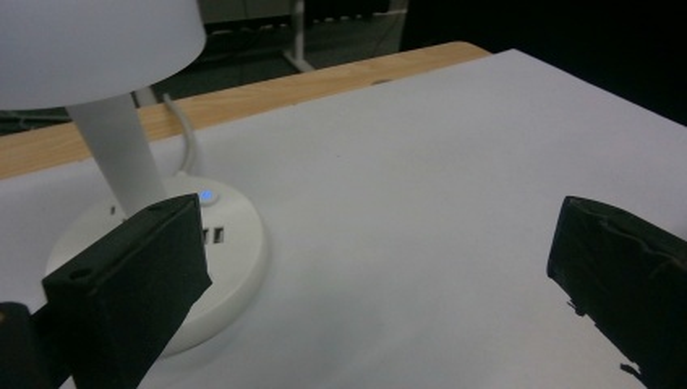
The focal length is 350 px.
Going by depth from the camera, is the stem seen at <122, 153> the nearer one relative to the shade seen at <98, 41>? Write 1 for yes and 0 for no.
0
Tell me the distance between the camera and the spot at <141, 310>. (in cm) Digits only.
7
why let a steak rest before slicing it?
Resting helps the meat hold on to its juices when you cut it.
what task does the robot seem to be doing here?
It's not clear from this frame, but the open gripper is near a white lamp, so it may be about to interact with it.
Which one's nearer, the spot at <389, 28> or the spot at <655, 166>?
spot at <655, 166>
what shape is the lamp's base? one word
Round
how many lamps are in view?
There is one lamp.
